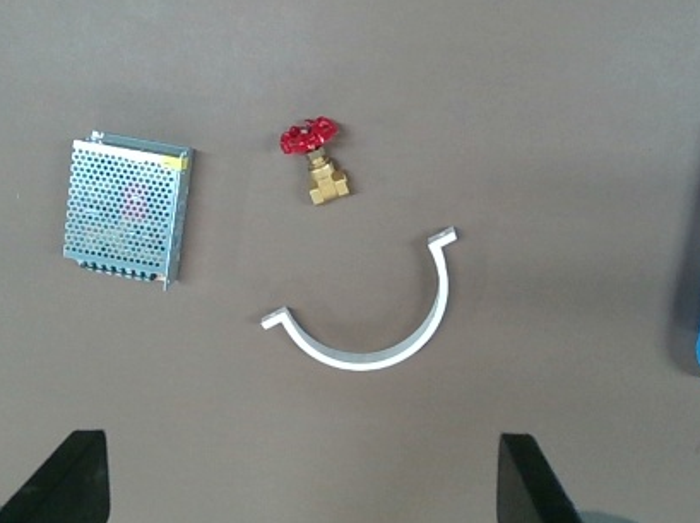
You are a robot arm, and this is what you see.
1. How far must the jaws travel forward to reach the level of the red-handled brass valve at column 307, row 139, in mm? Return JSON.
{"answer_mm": 417}
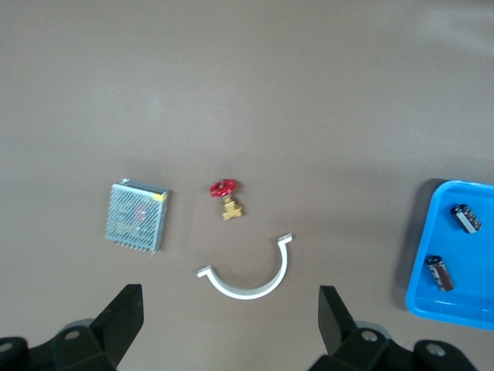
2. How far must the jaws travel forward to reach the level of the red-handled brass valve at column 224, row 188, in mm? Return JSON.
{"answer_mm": 382}
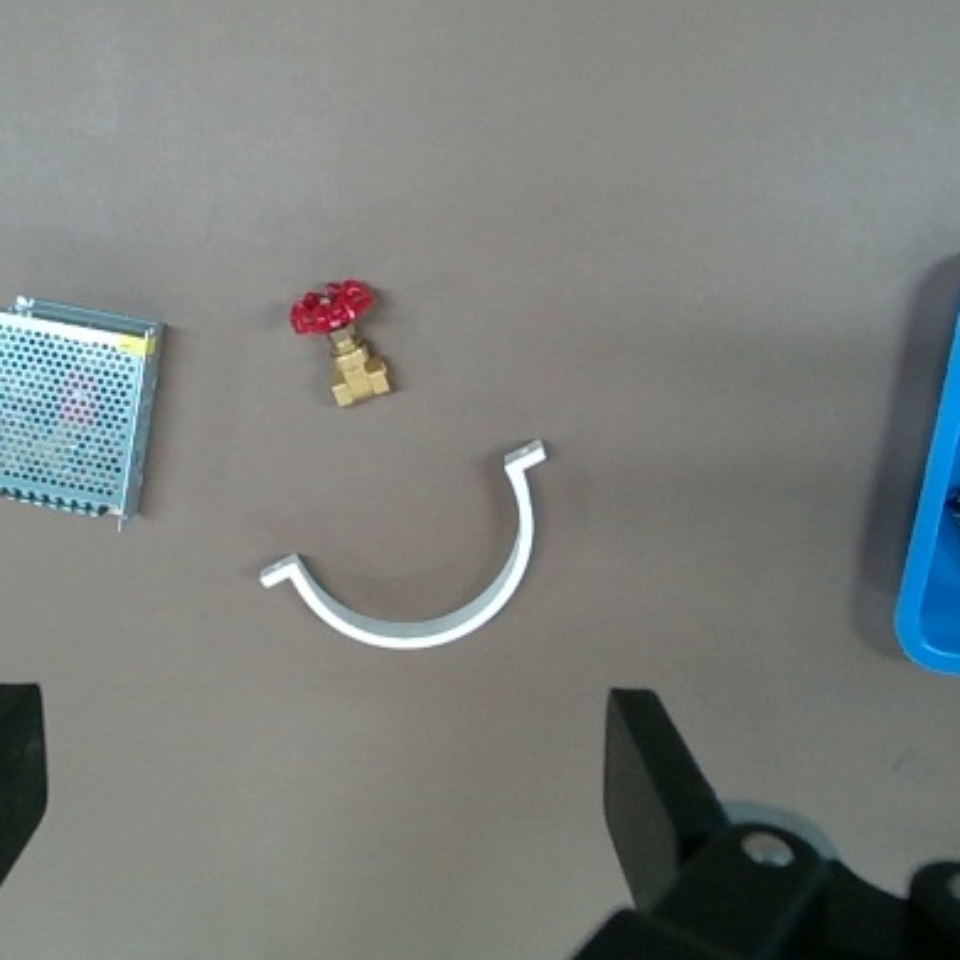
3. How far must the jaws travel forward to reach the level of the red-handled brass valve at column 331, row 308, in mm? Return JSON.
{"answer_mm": 410}
